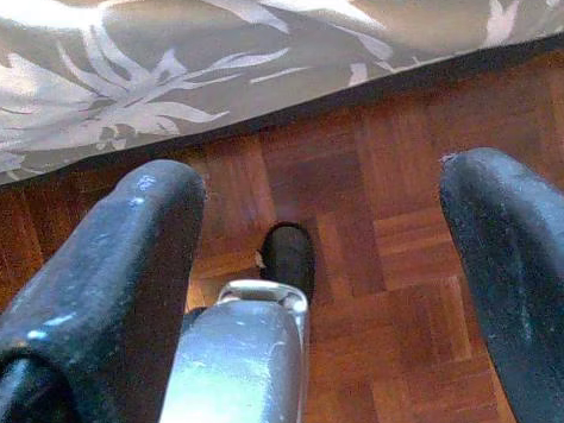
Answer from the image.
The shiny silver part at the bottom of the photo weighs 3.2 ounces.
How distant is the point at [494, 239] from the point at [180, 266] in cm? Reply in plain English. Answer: 5 cm or so.
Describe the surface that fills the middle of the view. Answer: A reddish-brown wooden parquet floor
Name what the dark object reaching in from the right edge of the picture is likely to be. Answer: A black gripper finger
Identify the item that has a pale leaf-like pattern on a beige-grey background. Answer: It is a piece of printed fabric.
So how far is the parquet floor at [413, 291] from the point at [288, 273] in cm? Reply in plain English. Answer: roughly 19 cm
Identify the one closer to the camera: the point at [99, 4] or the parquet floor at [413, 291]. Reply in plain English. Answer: The point at [99, 4], by the look of it.
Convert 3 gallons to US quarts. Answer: 12 quarts
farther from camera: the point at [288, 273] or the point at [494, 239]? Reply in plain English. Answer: the point at [288, 273]
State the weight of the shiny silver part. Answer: The shiny silver part weighs 3.2 ounces.
